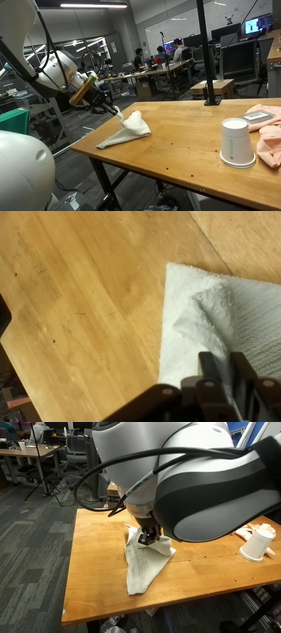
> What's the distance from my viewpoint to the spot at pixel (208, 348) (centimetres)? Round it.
18
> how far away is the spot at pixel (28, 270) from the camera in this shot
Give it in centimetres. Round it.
51
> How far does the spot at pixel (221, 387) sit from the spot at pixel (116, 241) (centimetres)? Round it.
29
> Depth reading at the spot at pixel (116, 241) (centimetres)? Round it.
38
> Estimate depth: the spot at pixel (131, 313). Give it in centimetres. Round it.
38
